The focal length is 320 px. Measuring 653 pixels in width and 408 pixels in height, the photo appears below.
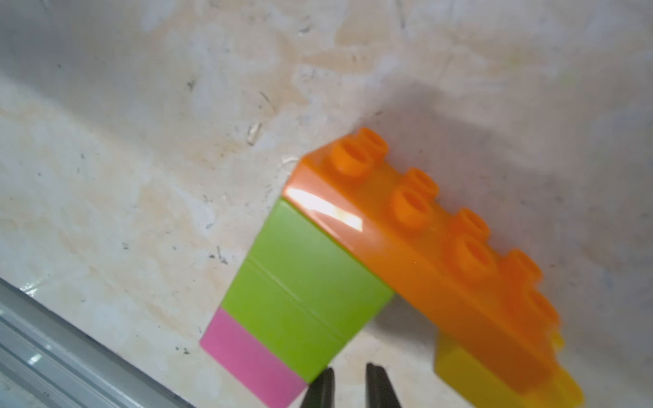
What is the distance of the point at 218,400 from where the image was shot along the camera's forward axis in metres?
0.161

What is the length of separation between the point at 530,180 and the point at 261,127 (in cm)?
7.5

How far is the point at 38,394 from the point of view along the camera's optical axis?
24.5 centimetres

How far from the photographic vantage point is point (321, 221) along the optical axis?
6.3 centimetres

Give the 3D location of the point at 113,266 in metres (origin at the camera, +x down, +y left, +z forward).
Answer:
(0.027, 0.098, 0.157)

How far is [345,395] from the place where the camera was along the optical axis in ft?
0.407

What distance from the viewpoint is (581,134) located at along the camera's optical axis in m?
0.065

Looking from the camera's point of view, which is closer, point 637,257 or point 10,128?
point 637,257

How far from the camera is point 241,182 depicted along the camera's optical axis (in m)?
0.109

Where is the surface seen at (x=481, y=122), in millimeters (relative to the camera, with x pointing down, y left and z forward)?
(-18, -38, 73)

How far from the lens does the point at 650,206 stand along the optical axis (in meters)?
0.064

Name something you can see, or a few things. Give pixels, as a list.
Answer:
- yellow brick (507, 398)
- long orange brick (424, 247)

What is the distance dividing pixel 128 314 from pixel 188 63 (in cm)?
12.5

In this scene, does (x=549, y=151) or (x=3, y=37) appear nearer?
(x=549, y=151)

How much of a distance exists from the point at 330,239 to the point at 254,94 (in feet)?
0.176

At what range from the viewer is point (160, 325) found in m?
0.158

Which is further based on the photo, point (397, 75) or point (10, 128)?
point (10, 128)
